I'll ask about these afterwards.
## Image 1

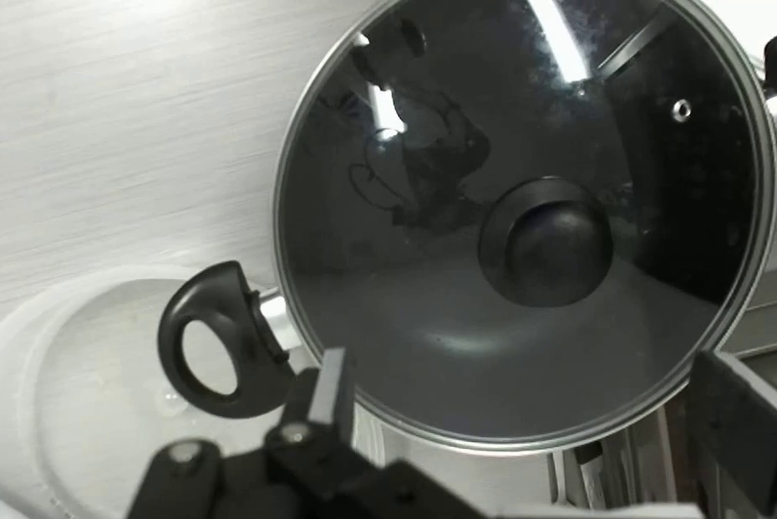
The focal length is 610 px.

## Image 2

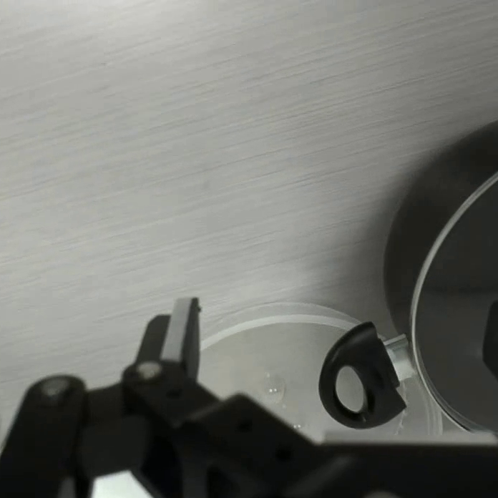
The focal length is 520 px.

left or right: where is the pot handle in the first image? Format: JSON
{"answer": "left"}
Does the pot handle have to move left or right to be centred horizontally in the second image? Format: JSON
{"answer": "left"}
